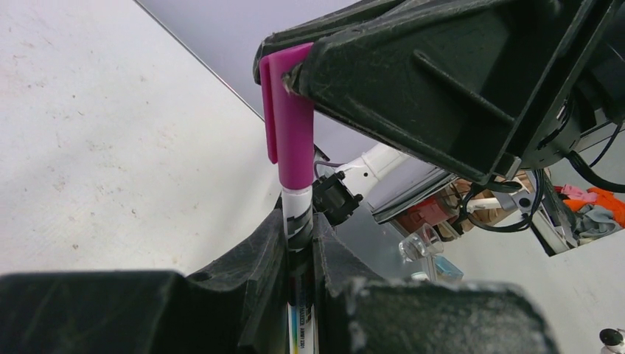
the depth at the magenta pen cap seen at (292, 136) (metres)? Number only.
0.089
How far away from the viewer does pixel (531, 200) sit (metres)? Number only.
0.728
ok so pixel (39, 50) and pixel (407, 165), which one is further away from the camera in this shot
pixel (407, 165)
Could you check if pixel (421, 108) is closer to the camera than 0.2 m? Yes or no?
yes
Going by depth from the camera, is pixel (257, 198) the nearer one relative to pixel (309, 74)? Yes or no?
no
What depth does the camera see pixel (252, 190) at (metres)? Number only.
0.588
